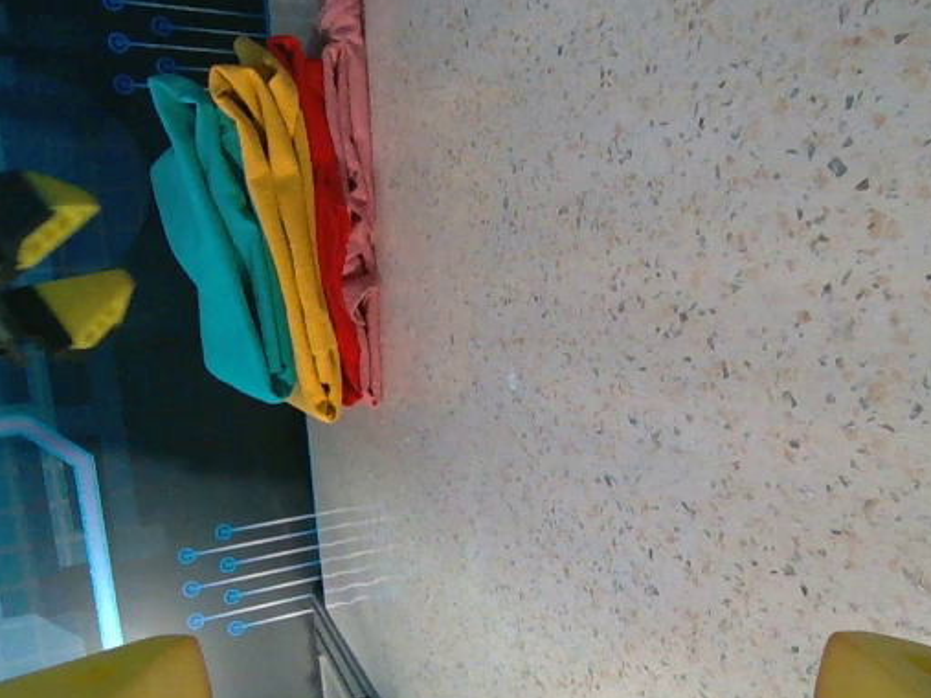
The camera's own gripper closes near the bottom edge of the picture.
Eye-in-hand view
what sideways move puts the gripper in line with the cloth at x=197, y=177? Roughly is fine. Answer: 0.18 m left
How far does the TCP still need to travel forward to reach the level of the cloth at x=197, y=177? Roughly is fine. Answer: 0.36 m
